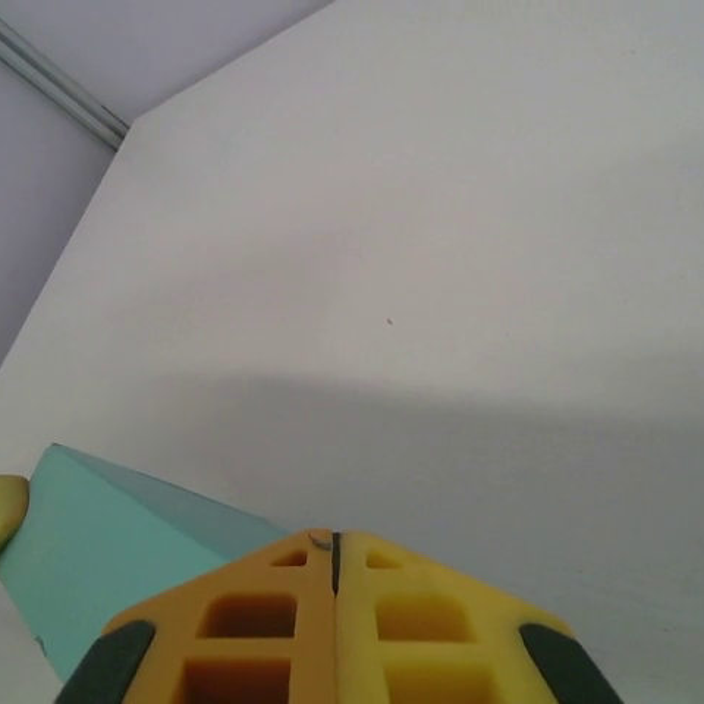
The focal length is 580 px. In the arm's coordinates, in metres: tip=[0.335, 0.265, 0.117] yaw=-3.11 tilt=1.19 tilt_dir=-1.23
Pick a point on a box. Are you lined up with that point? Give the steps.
Box: pixel (116, 558)
Spot straight below the gripper: (567, 646)
Offset right in the image ≈ -0.078 m
Offset up in the image ≈ 0.016 m
Image right, in the arm's axes = (cos(yaw), sin(yaw)) = (cos(-3.11), sin(-3.11)) = (-1.000, -0.032)
Image up, in the arm's axes = (-sin(yaw), cos(yaw)) = (0.032, -1.000)
Move = offset right × image right + offset up × image up = -0.078 × (-1.000, -0.032) + 0.016 × (0.032, -1.000) = (0.079, -0.014) m
New position = tip + move = (0.335, 0.265) + (0.079, -0.014) = (0.414, 0.251) m
Length of the move = √(0.079² + (-0.014)²) = 0.080 m
Lined up (within 0.02 m)? 0.080 ≥ 0.02, so no
